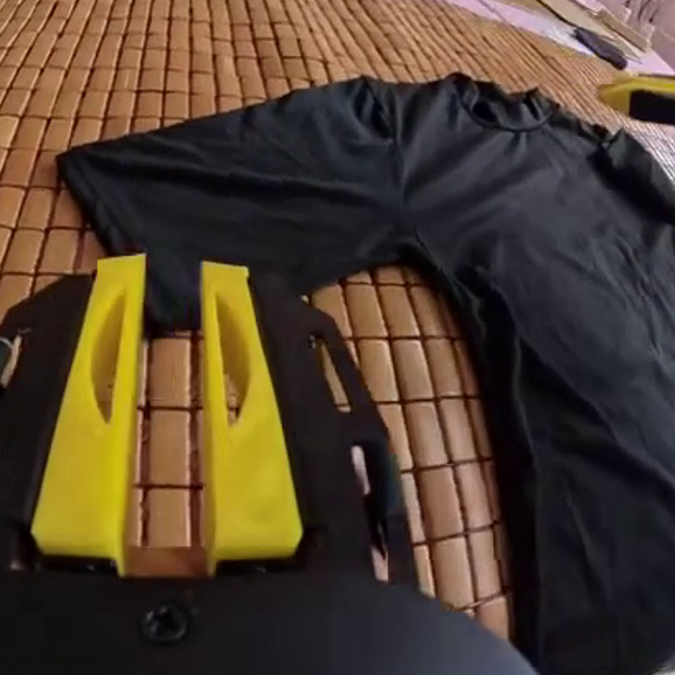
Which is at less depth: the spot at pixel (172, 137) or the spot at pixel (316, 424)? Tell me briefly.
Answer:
Going with the spot at pixel (316, 424).
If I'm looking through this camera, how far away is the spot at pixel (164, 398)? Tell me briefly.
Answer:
The depth is 275mm.
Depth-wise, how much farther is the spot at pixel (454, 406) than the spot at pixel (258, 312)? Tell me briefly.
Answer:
Close to 245mm.
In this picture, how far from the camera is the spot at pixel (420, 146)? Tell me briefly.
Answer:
I'd say 490mm.
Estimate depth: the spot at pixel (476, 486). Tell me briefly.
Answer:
About 327mm.
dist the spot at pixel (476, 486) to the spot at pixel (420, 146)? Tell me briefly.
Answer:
Around 347mm, point to point.
